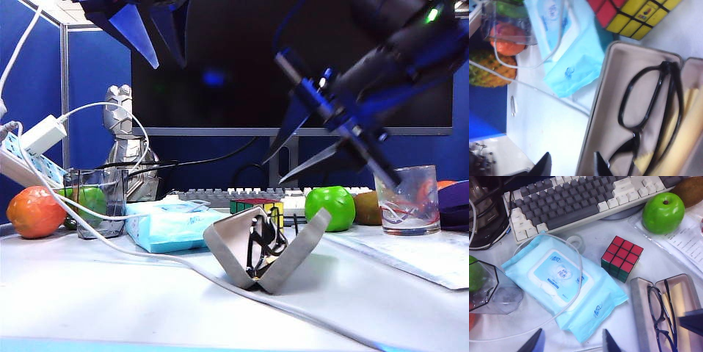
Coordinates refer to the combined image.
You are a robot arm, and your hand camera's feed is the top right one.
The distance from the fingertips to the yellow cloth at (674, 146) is 3.1 in.
